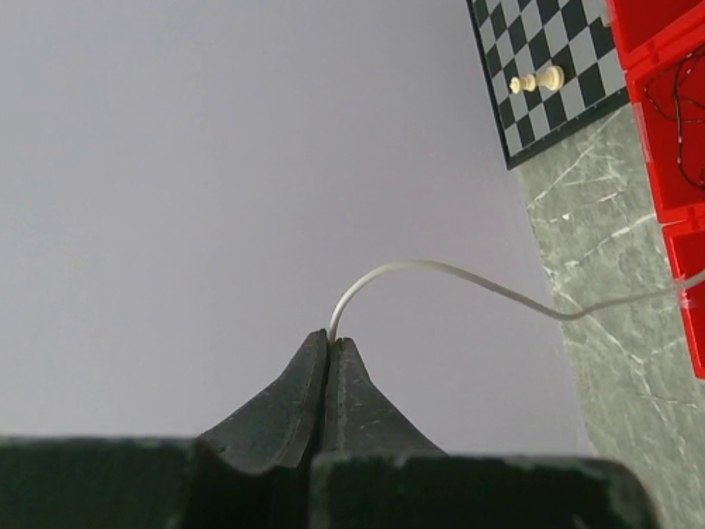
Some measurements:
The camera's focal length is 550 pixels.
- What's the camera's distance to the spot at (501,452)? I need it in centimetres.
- 73.2 centimeters
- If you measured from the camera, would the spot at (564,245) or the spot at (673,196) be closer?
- the spot at (673,196)
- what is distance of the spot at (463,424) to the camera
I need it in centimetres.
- 73.0 centimeters
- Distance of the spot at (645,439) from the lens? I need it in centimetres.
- 61.9 centimeters
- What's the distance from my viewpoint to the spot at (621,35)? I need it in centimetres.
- 41.4 centimeters
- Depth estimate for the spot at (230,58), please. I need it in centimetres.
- 74.9 centimeters
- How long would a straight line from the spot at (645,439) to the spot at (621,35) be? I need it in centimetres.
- 44.6 centimeters
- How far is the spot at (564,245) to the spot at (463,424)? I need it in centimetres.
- 26.9 centimeters
